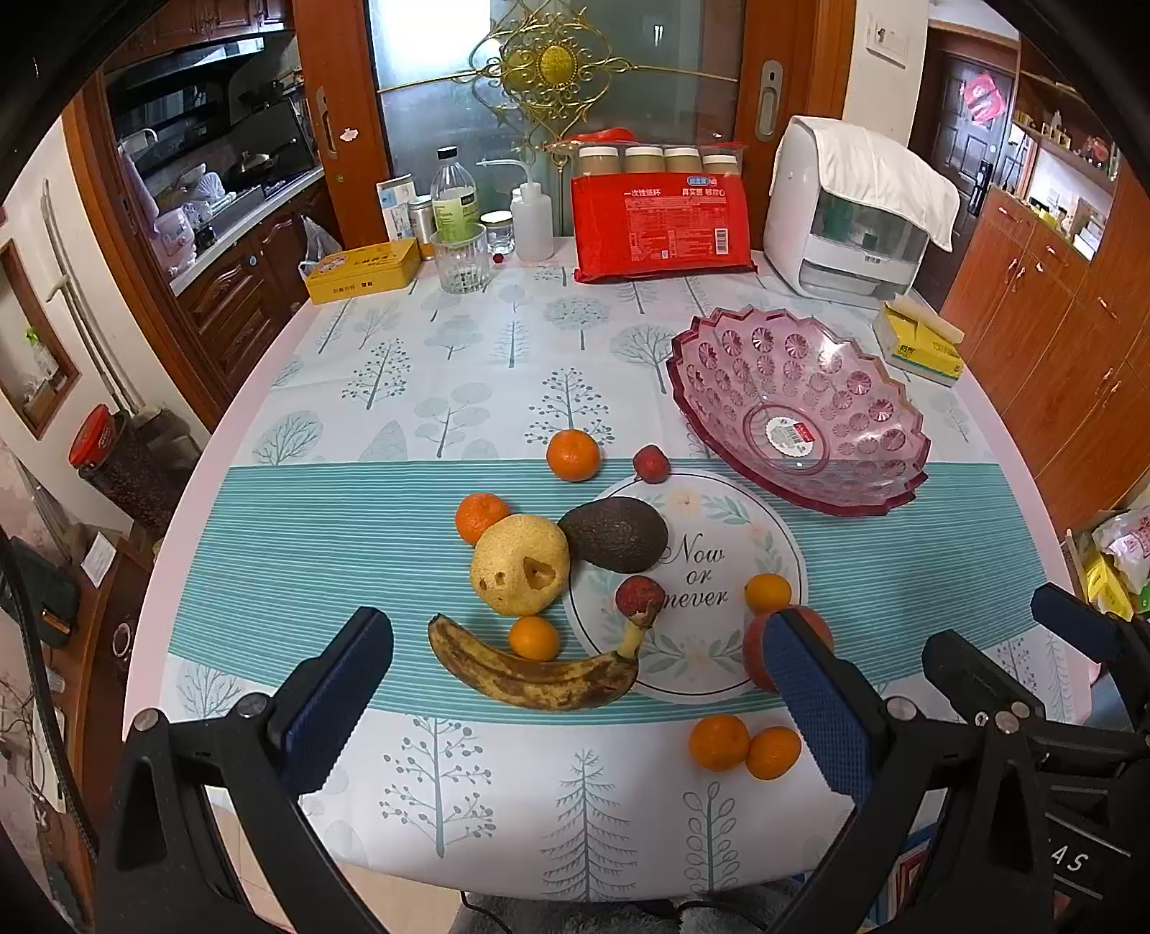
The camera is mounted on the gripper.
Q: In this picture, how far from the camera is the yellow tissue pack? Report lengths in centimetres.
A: I'd estimate 46 centimetres.
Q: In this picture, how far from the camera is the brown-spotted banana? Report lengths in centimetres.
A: I'd estimate 27 centimetres.
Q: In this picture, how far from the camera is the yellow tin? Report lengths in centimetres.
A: I'd estimate 57 centimetres.
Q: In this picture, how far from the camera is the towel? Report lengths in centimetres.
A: I'd estimate 38 centimetres.
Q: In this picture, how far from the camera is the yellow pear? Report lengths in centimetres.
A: I'd estimate 28 centimetres.
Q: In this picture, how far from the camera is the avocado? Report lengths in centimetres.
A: I'd estimate 31 centimetres.
